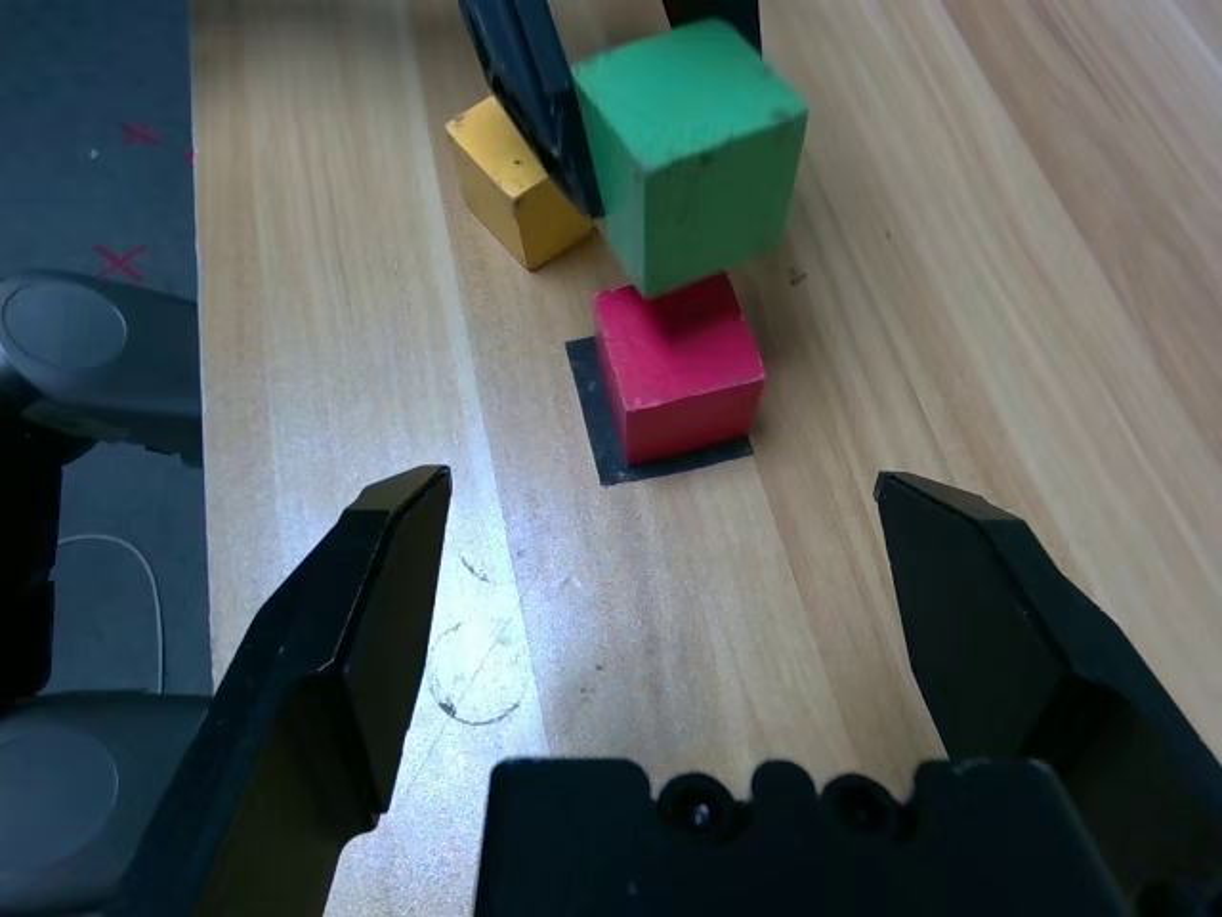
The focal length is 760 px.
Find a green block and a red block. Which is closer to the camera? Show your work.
Green block: pixel (694, 125), depth ~ 16.8 cm
Red block: pixel (680, 363), depth ~ 21.2 cm
Compare the depths: 16.8 < 21.2
Answer: green block
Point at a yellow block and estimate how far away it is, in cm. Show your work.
Location: (510, 191)
Opposite edges: (455, 118), (559, 252)
Apparent size = sqrt((559 - 455)**2 + (252 - 118)**2) = 170 px
Actual size ~ 5.6 cm
Distance from the camera = focal length * actual size / apparent size = 760 * 5.6 / 170 = 25.0 cm
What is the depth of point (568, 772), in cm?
6.3
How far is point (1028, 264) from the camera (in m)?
0.263
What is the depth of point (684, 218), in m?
0.177
